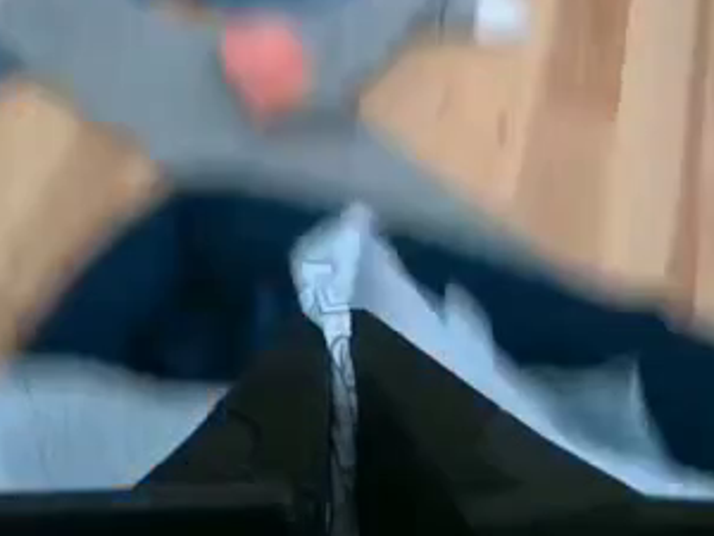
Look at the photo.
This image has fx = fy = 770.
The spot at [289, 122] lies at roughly 0.399 metres from the camera.
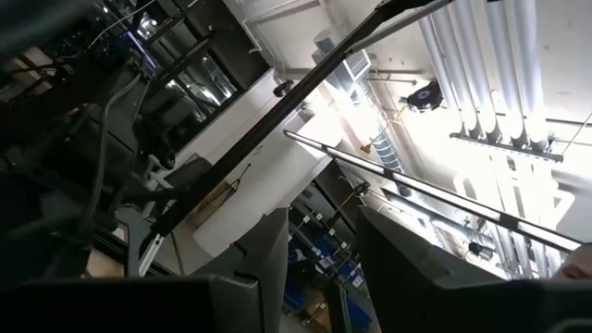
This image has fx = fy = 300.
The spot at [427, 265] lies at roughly 0.064 metres from the camera.
